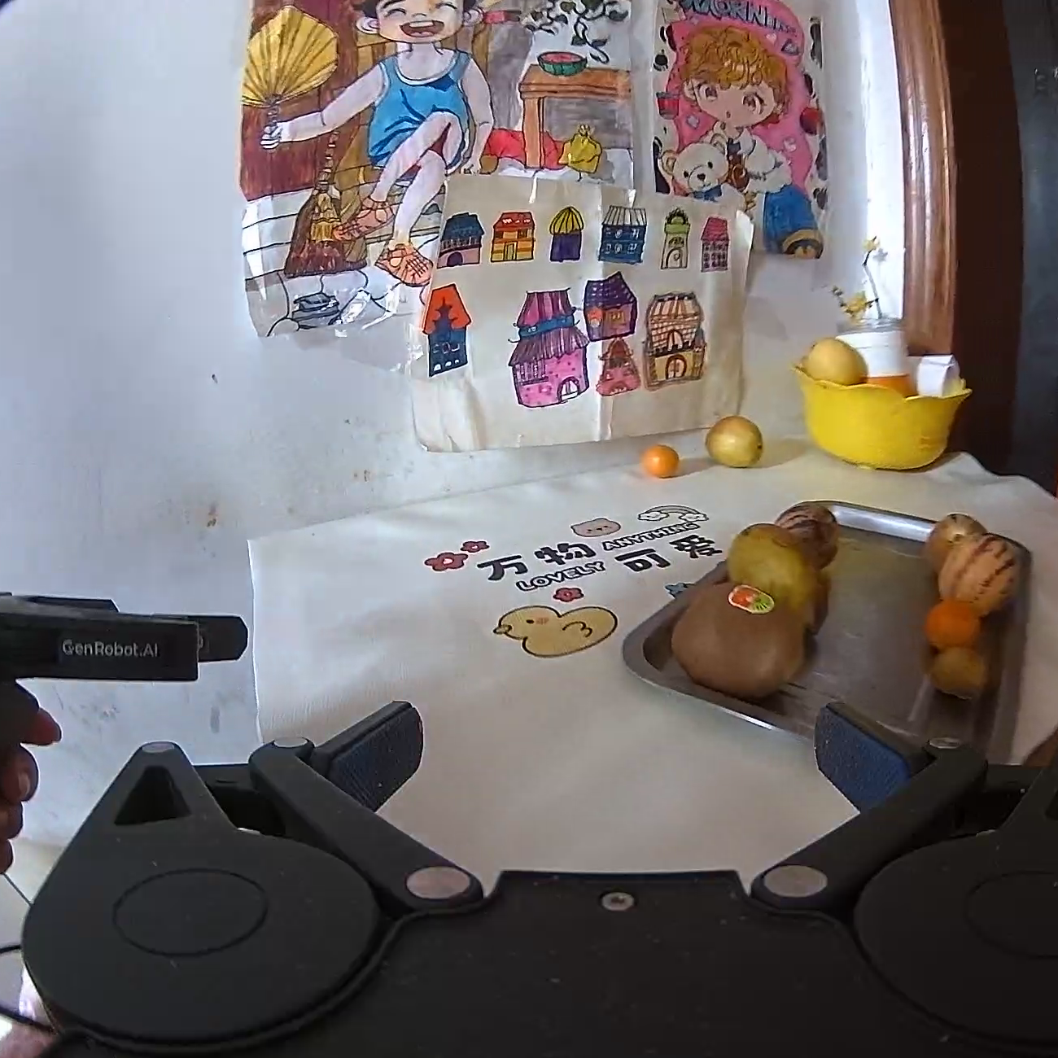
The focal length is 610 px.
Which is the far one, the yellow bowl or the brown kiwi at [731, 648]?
the yellow bowl
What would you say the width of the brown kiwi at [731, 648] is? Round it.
6 cm
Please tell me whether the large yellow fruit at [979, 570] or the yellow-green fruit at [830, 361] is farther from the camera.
the yellow-green fruit
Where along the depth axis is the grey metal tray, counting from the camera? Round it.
31 cm
